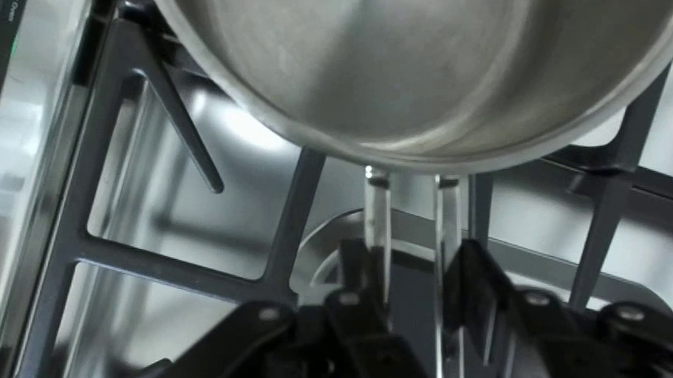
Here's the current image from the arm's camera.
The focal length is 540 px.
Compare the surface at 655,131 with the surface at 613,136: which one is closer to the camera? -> The surface at 613,136
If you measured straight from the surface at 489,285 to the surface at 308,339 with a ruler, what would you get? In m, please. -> About 0.052 m
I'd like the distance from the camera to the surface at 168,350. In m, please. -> About 0.307 m
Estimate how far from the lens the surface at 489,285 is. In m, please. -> About 0.140 m
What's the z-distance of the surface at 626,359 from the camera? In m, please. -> About 0.116 m
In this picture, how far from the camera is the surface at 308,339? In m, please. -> About 0.117 m
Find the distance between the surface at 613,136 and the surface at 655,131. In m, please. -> About 0.100 m
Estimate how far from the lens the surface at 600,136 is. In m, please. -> About 0.305 m
